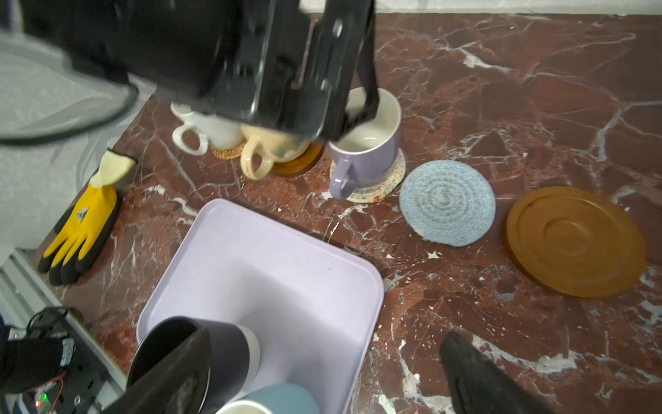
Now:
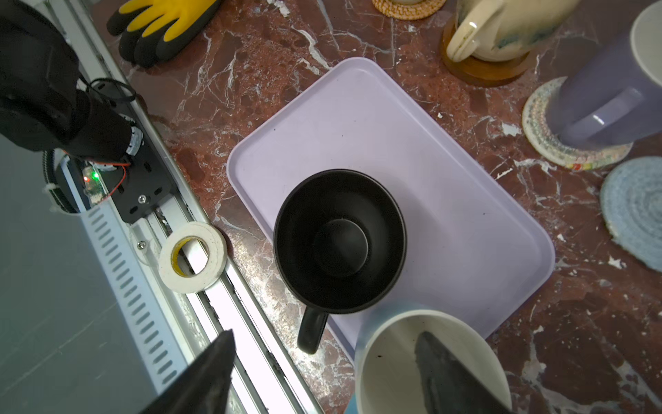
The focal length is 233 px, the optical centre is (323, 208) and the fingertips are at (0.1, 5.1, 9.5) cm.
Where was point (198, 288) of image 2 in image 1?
out of view
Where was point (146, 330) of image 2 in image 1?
out of view
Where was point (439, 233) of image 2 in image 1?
[303, 301]
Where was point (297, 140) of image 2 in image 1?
[187, 282]
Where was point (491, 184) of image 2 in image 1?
[323, 245]
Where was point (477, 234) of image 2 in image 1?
[329, 288]
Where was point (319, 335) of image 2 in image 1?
out of view
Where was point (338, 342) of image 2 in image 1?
out of view
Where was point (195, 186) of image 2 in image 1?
[121, 363]
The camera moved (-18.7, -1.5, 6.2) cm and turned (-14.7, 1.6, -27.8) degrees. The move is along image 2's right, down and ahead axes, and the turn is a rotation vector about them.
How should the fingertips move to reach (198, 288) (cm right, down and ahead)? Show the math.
Same point in image 1: out of view, so can't triangulate
Depth ≈ 24.6 cm
Right of the camera ≈ -13.2 cm
Down from the camera ≈ 7.8 cm
Offset = (right, down, depth) - fingertips = (-13.2, 7.8, 24.6) - (0.1, 5.1, 9.5) = (-13.3, 2.7, 15.1) cm
Would the fingertips close on that exact spot? no
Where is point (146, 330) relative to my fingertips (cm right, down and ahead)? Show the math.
Same point in image 1: out of view, so can't triangulate
Depth ≈ 25.3 cm
Right of the camera ≈ -19.2 cm
Down from the camera ≈ 12.4 cm
Offset = (right, down, depth) - fingertips = (-19.2, 12.4, 25.3) - (0.1, 5.1, 9.5) = (-19.3, 7.3, 15.8) cm
Would the fingertips close on that exact spot? no
